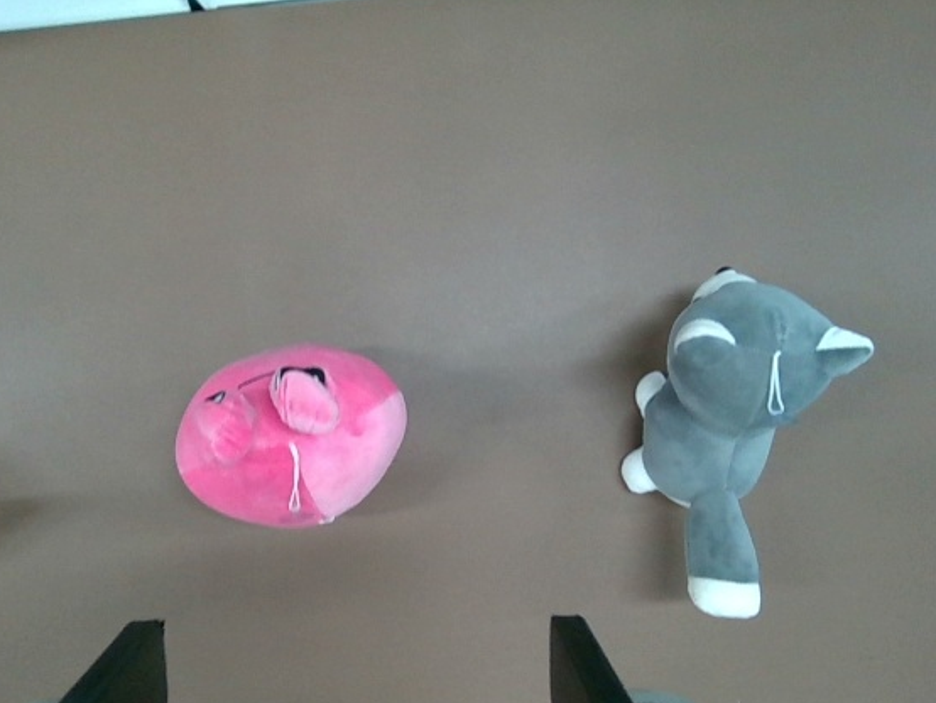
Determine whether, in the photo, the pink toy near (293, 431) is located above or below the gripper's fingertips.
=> above
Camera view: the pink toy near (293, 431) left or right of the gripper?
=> left
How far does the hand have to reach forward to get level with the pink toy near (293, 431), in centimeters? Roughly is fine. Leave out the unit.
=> 30
